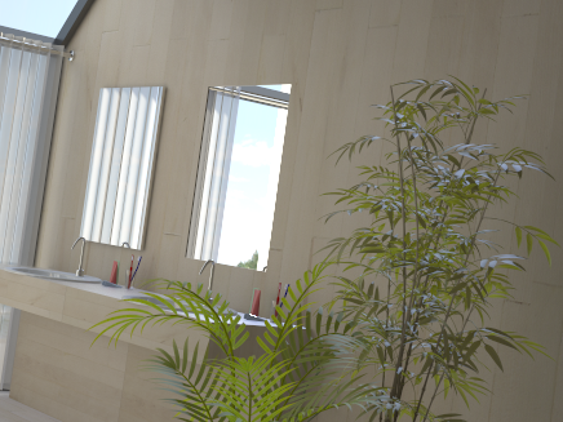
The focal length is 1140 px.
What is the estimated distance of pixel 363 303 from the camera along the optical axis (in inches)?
142

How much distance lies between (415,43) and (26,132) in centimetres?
292

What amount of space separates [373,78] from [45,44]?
2.70 metres

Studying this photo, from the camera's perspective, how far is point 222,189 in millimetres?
5535

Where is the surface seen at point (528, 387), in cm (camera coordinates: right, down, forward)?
(86, 62, 401)

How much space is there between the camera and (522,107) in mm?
4169

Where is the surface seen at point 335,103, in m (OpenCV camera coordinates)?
(0.23, -0.47, 4.96)

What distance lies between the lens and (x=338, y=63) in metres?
4.98

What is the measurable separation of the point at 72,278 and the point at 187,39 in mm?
1432

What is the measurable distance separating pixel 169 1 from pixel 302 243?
1792 mm

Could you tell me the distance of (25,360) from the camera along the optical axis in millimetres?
6582

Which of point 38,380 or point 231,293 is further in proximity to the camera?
point 38,380

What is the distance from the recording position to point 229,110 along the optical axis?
5.57 metres

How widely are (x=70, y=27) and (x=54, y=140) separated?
2.24ft

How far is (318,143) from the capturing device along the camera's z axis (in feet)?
16.5

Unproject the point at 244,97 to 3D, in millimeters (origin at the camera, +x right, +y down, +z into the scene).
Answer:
(-178, -547, 5486)

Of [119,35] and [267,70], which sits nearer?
[267,70]

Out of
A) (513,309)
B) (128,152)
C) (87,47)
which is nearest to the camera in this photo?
(513,309)

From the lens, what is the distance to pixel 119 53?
21.1 feet

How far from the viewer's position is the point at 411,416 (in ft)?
13.3

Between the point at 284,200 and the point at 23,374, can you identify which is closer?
the point at 284,200

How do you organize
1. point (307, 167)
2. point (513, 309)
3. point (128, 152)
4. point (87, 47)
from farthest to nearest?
point (87, 47) → point (128, 152) → point (307, 167) → point (513, 309)

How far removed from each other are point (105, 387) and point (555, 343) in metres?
2.72
